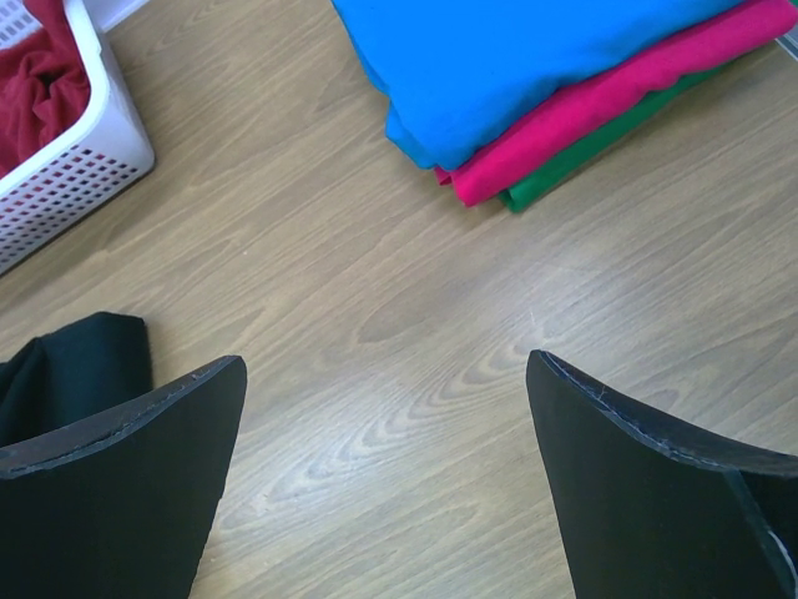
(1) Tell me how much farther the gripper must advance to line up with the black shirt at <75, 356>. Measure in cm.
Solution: 13.3cm
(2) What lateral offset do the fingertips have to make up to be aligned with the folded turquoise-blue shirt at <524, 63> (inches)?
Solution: 3.1in right
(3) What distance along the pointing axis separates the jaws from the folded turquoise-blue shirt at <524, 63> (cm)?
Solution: 21.1cm
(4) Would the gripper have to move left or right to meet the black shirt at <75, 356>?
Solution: left
